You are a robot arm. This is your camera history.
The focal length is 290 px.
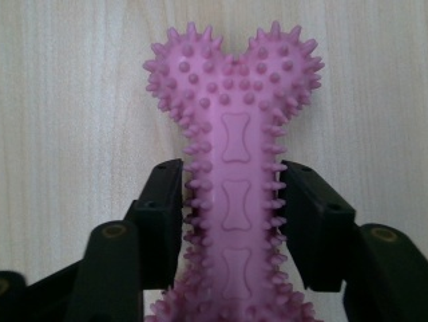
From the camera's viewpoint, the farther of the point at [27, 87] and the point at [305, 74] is the point at [27, 87].
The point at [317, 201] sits 7.1 centimetres from the camera.
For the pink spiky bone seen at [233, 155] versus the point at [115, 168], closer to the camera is the pink spiky bone seen at [233, 155].
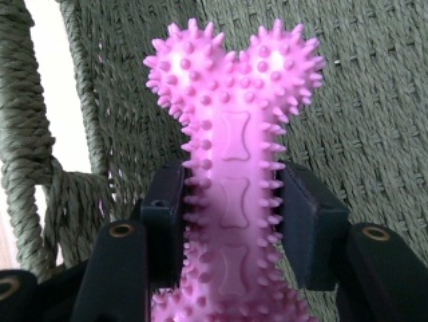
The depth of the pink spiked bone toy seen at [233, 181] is 7.6 centimetres.
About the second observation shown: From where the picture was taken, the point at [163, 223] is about 6.7 centimetres away.
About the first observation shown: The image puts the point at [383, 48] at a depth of 12.1 centimetres.
